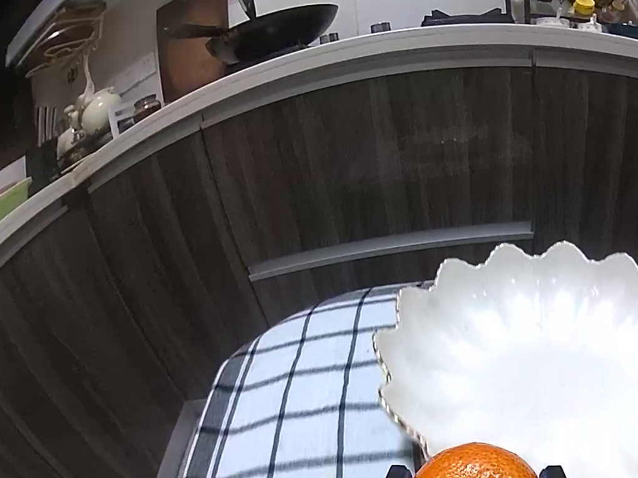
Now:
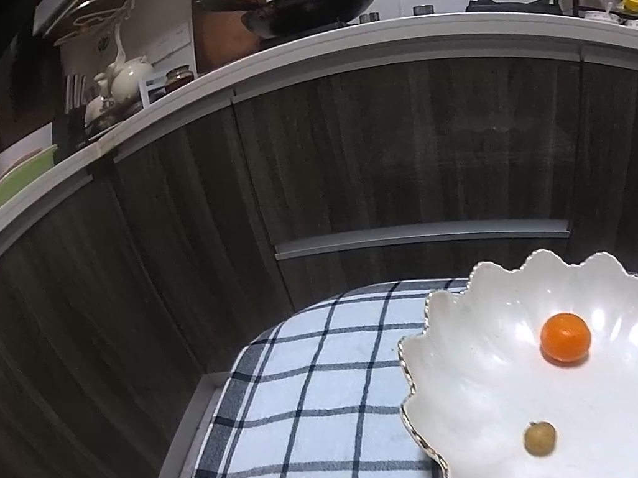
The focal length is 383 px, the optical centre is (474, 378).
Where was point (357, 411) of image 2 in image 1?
[337, 409]
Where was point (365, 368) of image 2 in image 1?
[342, 370]
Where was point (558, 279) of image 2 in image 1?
[522, 270]
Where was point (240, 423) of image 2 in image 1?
[226, 431]
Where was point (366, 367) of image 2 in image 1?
[344, 368]
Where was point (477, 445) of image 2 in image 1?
[454, 428]
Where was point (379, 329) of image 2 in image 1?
[353, 333]
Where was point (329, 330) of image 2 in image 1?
[305, 338]
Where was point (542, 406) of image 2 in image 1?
[515, 386]
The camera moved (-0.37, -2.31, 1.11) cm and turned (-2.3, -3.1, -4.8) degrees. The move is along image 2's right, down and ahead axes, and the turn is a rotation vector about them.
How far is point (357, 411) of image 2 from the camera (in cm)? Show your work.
In image 1: (337, 409)
Lens distortion: too large to triangulate
Estimated depth: about 31.2 cm
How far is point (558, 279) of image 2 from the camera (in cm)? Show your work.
In image 1: (522, 270)
Lens distortion: small
Without the rotation = (522, 270) rotated by (2.3, 3.1, 4.8) degrees = (554, 258)
Parallax in y = 258 - 279 = -21 px
Pixels from centre = 258 - 378 = -120 px
Depth = (focal length * move down - pixels from centre * move ahead) / parallax = (383 * (-2.31) - (-120) * 1.11) / (-21) = (-884.73 - (-133.2)) / (-21) = -751.53 / (-21) = 35.8 cm
